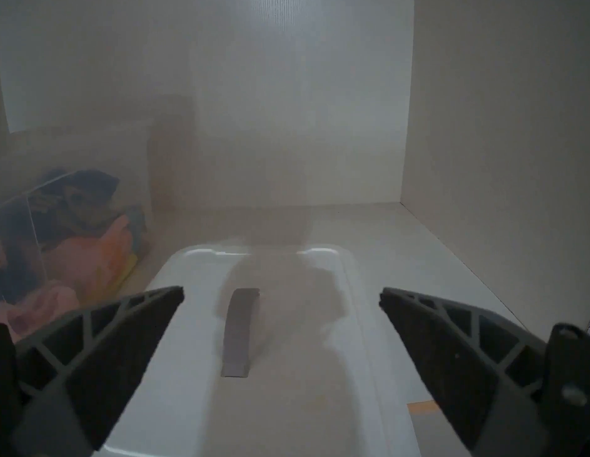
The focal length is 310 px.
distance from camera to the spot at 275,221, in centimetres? 64.3 cm.
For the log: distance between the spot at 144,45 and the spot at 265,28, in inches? 10.1 in.
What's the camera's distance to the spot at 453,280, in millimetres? 444 mm.
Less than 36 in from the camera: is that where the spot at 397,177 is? Yes.
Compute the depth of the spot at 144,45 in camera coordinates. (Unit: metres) 0.558 m.
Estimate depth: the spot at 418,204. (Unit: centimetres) 64.0 cm.
